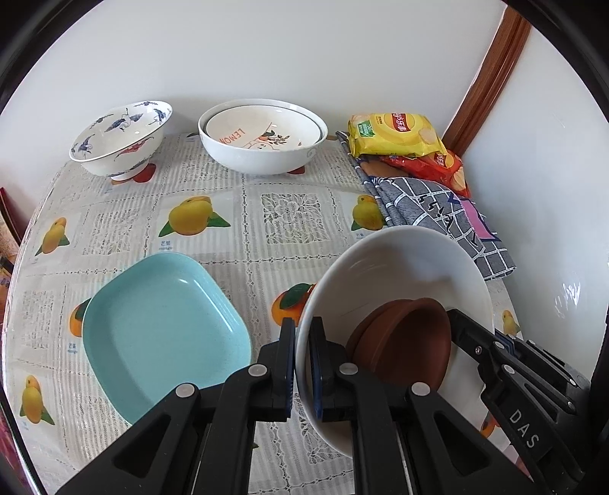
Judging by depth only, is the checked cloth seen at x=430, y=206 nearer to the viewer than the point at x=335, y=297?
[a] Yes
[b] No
b
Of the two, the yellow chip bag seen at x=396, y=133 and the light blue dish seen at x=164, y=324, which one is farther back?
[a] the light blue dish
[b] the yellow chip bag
b
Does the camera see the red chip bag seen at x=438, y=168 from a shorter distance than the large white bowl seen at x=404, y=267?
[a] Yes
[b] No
b
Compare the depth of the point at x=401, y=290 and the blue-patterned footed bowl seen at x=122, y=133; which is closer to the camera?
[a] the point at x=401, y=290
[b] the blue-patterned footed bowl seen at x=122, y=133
a
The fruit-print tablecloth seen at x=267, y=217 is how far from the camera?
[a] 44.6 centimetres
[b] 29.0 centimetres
b
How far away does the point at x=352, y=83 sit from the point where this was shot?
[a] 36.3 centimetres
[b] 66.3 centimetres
a
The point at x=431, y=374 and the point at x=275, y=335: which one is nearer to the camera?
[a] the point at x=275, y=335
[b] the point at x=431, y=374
b
